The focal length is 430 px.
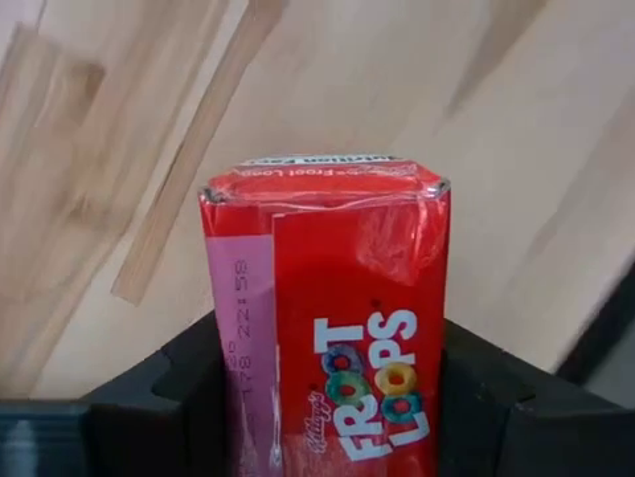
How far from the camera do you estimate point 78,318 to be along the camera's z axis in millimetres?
213

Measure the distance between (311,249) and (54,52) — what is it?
191 mm

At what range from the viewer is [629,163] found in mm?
229

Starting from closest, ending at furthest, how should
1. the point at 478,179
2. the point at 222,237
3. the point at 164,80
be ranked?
the point at 222,237 → the point at 164,80 → the point at 478,179

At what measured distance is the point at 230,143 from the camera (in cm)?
20.4

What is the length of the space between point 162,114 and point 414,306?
0.17 m

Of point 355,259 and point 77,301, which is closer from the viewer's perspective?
point 355,259

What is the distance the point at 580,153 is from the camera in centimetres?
22.5

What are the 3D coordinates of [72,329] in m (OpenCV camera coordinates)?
(-0.129, 0.047, 0.213)

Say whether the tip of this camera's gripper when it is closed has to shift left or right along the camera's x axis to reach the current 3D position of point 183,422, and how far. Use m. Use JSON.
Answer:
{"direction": "left", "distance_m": 0.019}

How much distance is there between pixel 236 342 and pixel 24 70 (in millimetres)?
194

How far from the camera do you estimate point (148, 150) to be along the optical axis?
0.20 metres

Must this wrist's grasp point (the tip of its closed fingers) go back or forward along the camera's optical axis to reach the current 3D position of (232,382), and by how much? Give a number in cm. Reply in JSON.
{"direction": "back", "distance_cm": 3.8}

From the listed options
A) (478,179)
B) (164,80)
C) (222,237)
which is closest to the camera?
(222,237)

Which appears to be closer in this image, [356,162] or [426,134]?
[356,162]

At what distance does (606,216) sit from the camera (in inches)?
9.22

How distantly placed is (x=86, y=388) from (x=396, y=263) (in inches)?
8.62

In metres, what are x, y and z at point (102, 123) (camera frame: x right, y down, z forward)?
(-0.102, -0.054, 0.196)

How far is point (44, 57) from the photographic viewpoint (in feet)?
0.61

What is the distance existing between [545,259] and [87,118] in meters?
0.24

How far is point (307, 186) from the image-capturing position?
0.230 ft

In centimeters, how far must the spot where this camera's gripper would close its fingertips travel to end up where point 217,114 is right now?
13.0

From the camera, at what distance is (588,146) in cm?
22.5

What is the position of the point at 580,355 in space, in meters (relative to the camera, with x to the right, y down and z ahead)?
(0.147, 0.066, 0.250)

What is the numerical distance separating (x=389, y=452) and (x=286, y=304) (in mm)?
32

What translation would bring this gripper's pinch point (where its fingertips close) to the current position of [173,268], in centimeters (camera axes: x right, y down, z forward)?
(-7.5, -0.5, 10.3)
